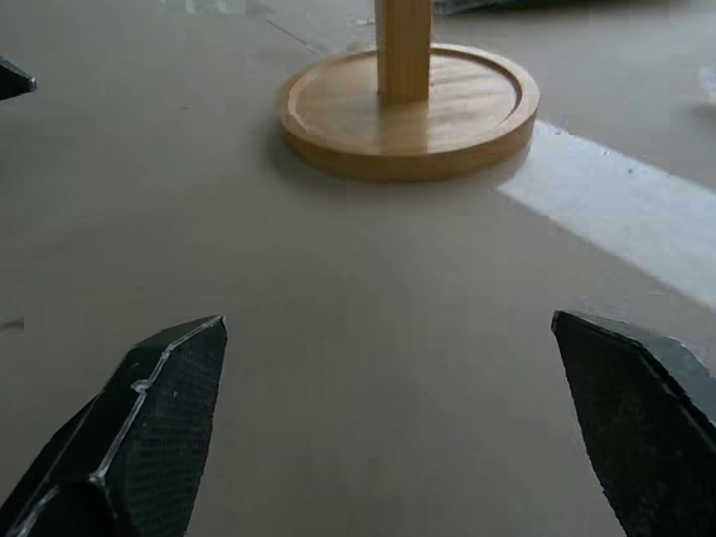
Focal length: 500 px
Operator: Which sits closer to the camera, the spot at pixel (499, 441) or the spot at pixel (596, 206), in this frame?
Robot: The spot at pixel (499, 441)
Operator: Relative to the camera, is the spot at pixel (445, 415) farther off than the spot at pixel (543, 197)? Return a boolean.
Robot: False
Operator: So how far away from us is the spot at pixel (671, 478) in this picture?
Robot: 6.7 centimetres
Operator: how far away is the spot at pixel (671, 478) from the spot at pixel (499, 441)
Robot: 5.8 centimetres
